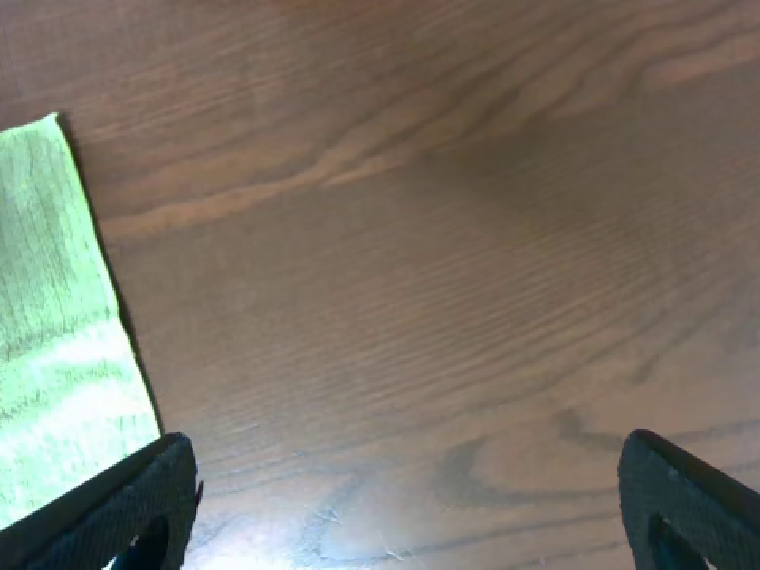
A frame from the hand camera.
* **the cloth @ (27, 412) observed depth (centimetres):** 31.4
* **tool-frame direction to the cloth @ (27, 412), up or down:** down
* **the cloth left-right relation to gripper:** left
